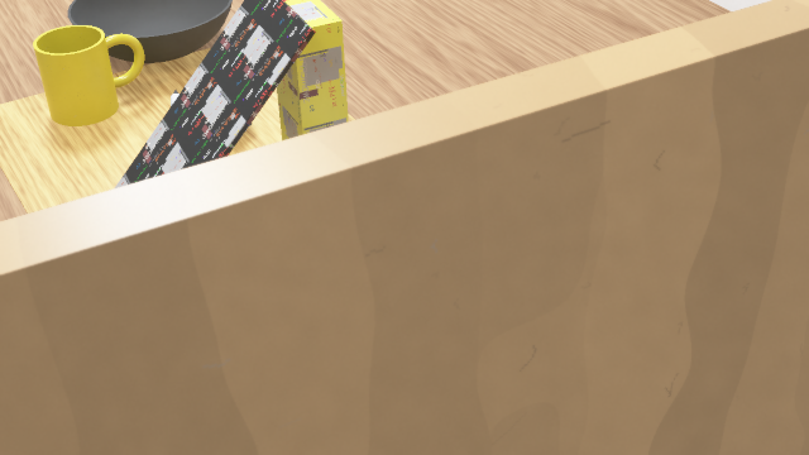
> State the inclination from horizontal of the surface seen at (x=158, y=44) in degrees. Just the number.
65
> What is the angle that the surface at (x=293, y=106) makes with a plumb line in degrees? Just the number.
0
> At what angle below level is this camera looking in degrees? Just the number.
35
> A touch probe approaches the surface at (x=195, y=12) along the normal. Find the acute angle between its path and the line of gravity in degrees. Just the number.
43
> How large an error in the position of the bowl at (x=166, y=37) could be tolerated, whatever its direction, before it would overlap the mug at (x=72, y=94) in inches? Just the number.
0.4
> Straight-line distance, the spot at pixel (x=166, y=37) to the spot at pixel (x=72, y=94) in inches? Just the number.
4.7
